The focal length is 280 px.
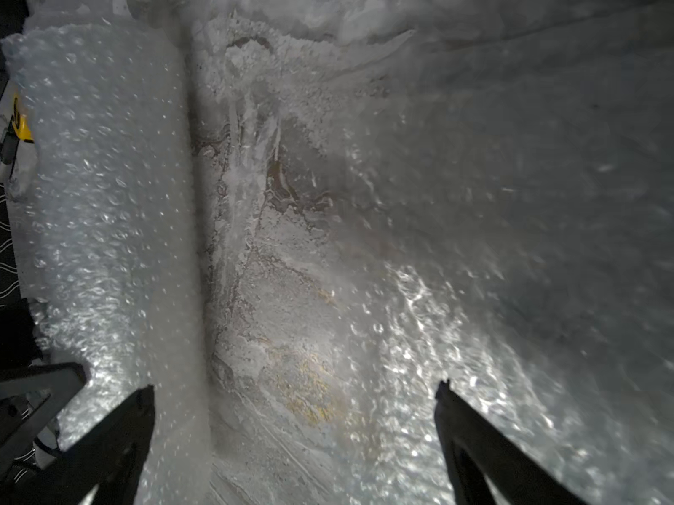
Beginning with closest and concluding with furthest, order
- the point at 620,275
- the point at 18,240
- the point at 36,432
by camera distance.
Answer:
1. the point at 620,275
2. the point at 36,432
3. the point at 18,240

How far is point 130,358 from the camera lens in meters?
0.153

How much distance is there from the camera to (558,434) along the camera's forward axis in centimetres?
12.5

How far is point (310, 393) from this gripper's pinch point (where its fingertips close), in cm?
8.8

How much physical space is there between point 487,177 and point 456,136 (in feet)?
0.067

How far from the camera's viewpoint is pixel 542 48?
11.2cm

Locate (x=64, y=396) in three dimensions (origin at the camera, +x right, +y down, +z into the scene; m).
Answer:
(-0.151, 0.075, 0.139)

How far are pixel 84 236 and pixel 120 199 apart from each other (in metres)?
0.027

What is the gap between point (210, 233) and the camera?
0.200 m

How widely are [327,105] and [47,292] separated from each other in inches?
7.25

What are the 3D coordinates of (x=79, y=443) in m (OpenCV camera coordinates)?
(-0.065, 0.045, 0.063)

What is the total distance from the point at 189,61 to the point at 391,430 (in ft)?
0.834

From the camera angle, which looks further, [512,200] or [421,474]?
[421,474]

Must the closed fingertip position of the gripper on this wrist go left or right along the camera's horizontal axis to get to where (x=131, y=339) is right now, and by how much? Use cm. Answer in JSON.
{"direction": "left", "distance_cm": 10.9}

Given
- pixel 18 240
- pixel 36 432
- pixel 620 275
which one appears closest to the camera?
pixel 620 275

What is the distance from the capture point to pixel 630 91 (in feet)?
0.345

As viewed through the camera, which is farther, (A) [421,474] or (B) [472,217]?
(A) [421,474]

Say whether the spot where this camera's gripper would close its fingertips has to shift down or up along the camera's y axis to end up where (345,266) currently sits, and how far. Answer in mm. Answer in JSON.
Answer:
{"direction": "up", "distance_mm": 42}

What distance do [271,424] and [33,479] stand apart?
0.158 meters

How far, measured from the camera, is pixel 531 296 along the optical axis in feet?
0.404

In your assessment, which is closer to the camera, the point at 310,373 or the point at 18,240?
the point at 310,373

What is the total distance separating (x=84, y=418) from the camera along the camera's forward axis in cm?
14.9

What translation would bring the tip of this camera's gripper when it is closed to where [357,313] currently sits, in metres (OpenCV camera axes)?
(0.023, -0.019, 0.061)

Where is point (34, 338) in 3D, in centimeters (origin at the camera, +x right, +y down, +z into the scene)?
(-18.4, 4.9, 14.9)

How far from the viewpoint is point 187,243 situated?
0.599ft

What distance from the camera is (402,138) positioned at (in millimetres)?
135

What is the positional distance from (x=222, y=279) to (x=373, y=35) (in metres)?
0.166
